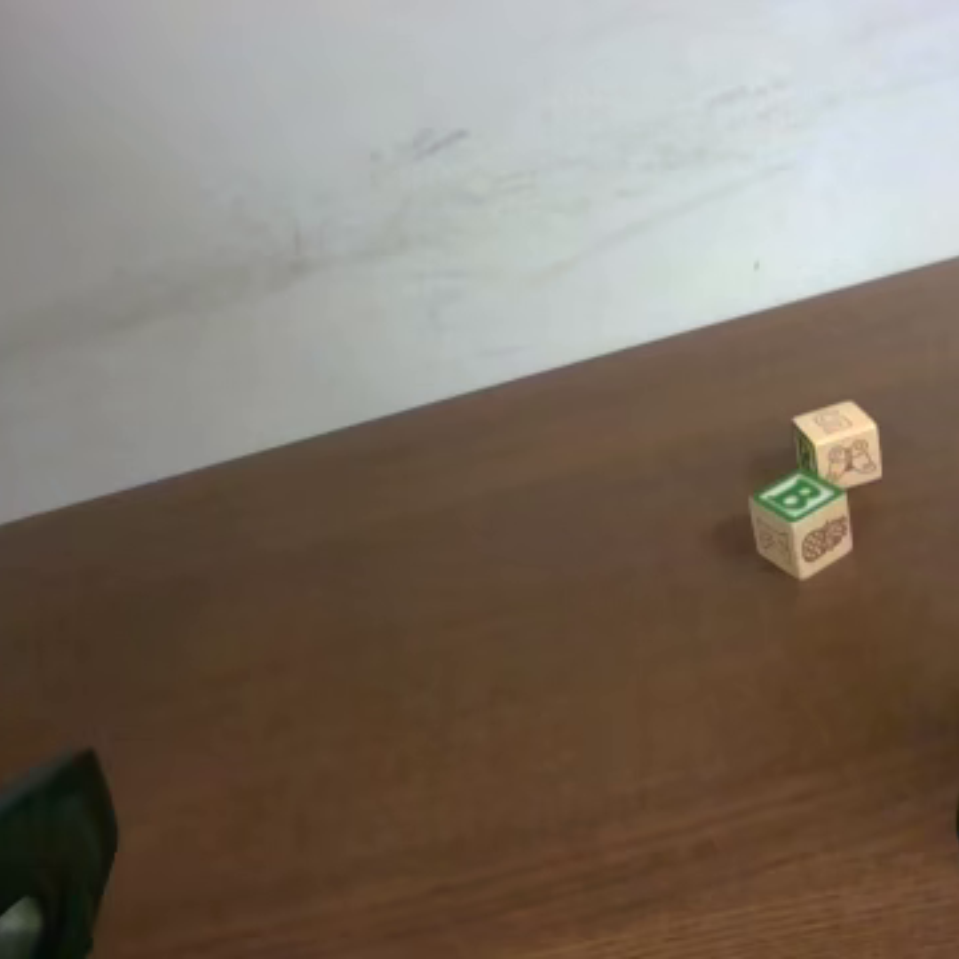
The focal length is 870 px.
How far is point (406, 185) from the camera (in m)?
0.558
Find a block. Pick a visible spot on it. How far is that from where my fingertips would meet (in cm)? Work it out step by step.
Where the fingertips would meet: at (534, 787), depth ~ 9.5 cm
Block: at (797, 510), depth ~ 35.6 cm
Ahead = object depth - fingertip depth = 35.6 - 9.5 = 26.1 cm
Right of the fingertips ~ 10.6 cm
Down from the fingertips ~ -2.2 cm
Straight-line distance = sqrt(ahead**2 + right**2 + down**2) = sqrt(26.1**2 + 10.6**2 + (-2.2)**2) = 28.3 cm
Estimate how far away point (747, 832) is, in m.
0.273
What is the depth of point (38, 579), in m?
0.573
